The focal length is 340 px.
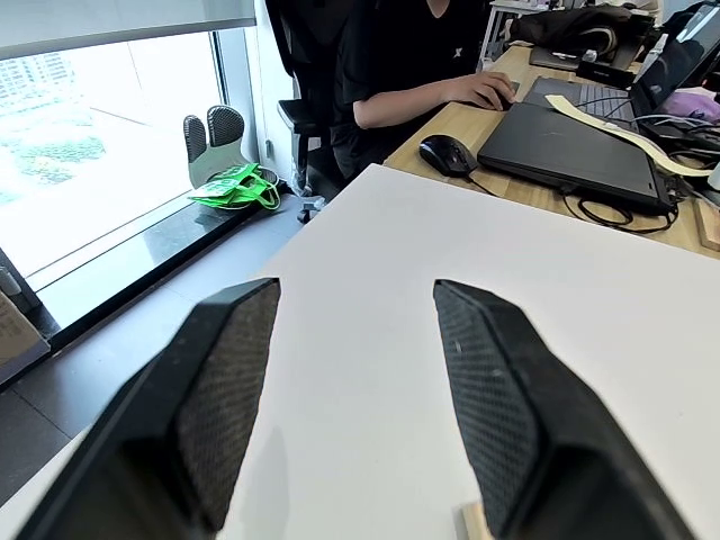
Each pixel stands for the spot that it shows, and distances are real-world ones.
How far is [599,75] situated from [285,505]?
147.0cm

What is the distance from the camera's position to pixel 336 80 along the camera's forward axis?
3.373ft

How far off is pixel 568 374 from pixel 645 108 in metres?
1.059

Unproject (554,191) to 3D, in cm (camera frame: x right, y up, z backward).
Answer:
(30.4, 13.4, -52.8)

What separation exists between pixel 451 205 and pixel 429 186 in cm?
6.0

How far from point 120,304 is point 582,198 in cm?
149.6

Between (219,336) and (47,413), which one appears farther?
(47,413)

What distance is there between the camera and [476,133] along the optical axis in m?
0.705

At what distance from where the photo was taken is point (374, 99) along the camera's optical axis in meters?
0.935

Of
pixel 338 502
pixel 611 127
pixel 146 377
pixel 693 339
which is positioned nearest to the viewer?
pixel 146 377

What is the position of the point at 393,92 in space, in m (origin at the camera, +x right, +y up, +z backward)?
(0.096, 0.499, -0.919)

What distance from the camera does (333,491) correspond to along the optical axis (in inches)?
8.18

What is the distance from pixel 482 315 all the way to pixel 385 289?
269mm

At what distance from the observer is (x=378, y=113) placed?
3.082 feet

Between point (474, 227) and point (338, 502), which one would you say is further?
point (474, 227)

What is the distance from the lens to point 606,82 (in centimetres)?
110.0

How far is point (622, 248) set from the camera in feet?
1.370

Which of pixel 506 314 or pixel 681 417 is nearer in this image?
pixel 506 314

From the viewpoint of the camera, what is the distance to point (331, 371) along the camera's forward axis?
10.54 inches

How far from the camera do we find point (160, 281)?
55.65 inches

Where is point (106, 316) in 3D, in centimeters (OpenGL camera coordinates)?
(-93.2, -14.2, -127.1)

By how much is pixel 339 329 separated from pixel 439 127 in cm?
58.2

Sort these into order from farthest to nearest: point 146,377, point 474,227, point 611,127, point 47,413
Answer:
point 47,413 > point 611,127 > point 474,227 > point 146,377
